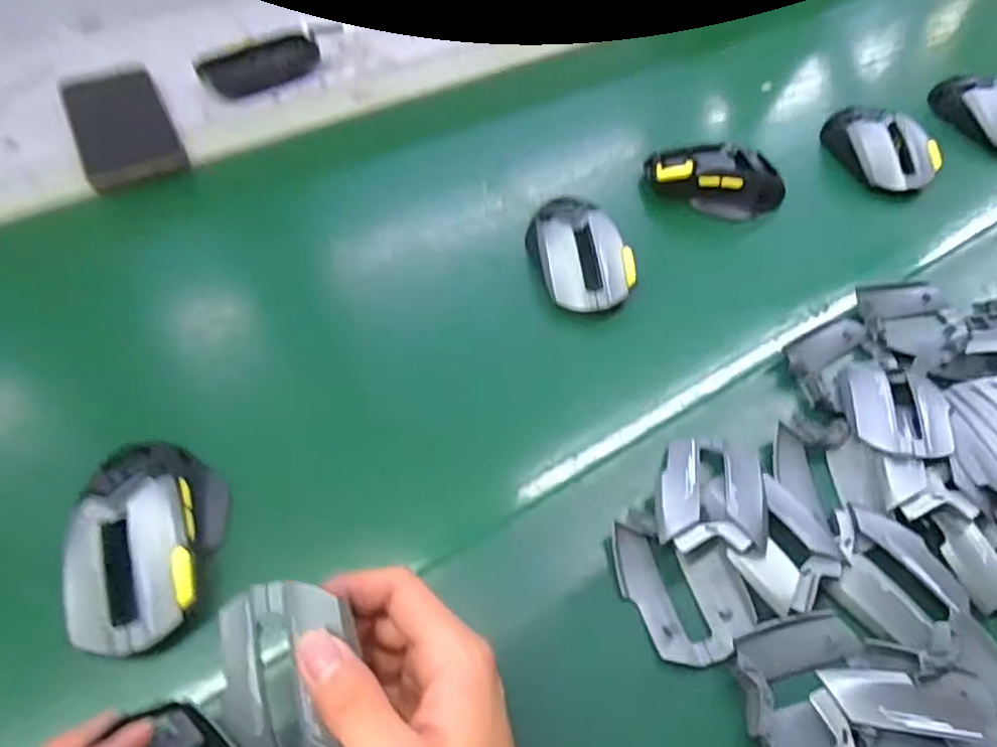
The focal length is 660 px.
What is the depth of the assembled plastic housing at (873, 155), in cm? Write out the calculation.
Edge pixels: (841, 109), (924, 187)
Actual size ≈ 10.2 cm
Apparent size = √((924 - 841)² + (187 - 109)²) = 114 px
Distance from the camera = focal length × actual size / apparent size = 660 × 10.2 / 114 = 59.1 cm
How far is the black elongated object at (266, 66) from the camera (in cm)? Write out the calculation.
Edge pixels: (203, 82), (318, 44)
Actual size ≈ 11.2 cm
Apparent size = √((318 - 203)² + (82 - 44)²) = 121 px
Distance from the camera = focal length × actual size / apparent size = 660 × 11.2 / 121 = 61.1 cm
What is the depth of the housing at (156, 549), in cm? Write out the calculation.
Edge pixels: (146, 441), (145, 653)
Actual size ≈ 11.0 cm
Apparent size = √((146 - 145)² + (653 - 441)²) = 212 px
Distance from the camera = focal length × actual size / apparent size = 660 × 11.0 / 212 = 34.2 cm
